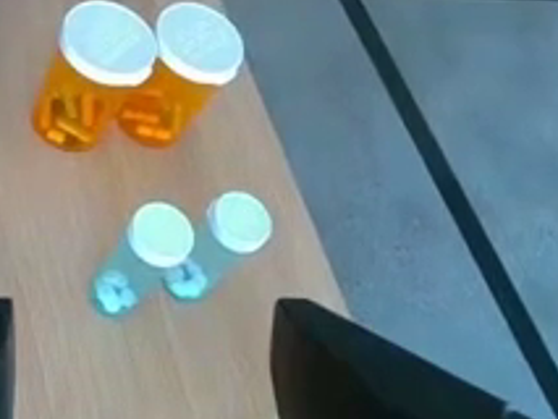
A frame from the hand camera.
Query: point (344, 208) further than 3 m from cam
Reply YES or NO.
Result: NO
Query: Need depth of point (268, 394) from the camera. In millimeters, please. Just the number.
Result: 406
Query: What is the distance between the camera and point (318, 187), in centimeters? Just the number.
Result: 198.4
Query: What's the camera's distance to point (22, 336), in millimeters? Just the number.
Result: 357
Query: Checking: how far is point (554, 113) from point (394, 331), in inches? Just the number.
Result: 39.0
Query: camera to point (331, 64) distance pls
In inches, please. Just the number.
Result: 88.0
